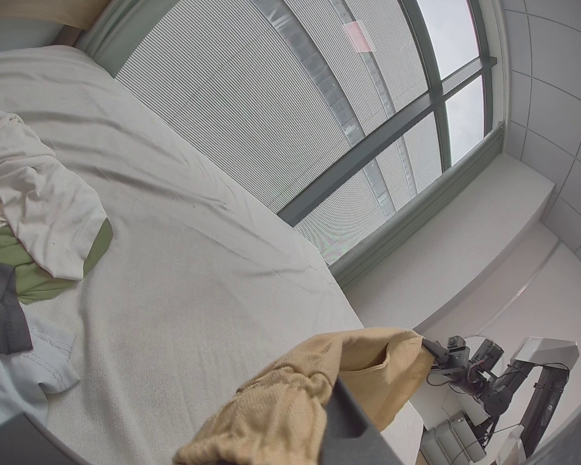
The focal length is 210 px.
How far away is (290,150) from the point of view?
128.8 centimetres

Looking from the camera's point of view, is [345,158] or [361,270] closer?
[345,158]

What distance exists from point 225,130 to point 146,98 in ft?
1.465

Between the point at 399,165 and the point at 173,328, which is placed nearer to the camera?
the point at 173,328

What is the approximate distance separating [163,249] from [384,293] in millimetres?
1995

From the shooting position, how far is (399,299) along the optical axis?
5.741ft

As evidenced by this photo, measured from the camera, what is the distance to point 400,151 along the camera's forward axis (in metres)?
1.489

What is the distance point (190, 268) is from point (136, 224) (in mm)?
127

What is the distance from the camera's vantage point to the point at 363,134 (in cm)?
139.9

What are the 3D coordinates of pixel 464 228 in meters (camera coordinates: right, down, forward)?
(1.763, -0.078, 1.681)

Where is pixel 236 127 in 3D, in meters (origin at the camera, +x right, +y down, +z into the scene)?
(-0.303, -0.585, 1.075)

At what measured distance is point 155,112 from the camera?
839 millimetres

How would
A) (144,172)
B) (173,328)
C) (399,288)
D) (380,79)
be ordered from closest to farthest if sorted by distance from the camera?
(173,328) → (144,172) → (380,79) → (399,288)

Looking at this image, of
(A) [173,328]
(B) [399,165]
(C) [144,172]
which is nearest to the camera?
(A) [173,328]

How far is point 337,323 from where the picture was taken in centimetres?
78.7

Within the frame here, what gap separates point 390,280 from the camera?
6.187 feet

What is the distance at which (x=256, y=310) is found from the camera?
1.424 feet

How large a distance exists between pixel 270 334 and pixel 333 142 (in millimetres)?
1318

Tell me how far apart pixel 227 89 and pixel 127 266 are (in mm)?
1047

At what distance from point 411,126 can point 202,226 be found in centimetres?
158.1

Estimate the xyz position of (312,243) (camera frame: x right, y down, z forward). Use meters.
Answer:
(0.184, 0.089, 1.742)

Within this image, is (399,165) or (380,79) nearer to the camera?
(380,79)

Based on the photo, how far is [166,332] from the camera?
0.236 meters
